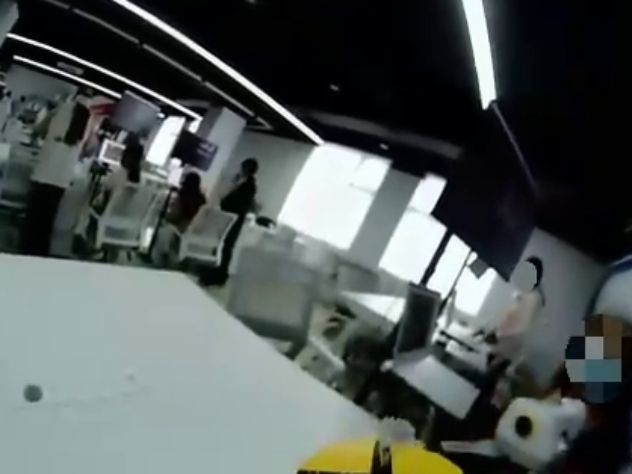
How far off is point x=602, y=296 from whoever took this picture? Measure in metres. It's about 2.777 metres away.
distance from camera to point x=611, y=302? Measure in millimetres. Looks like 2417 millimetres.
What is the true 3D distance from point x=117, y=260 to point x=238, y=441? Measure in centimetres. I get 267.4 centimetres.
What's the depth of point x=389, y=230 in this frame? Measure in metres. 4.901 metres from the camera.
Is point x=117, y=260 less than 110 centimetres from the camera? no
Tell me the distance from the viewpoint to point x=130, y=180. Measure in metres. It's about 2.380 metres away.
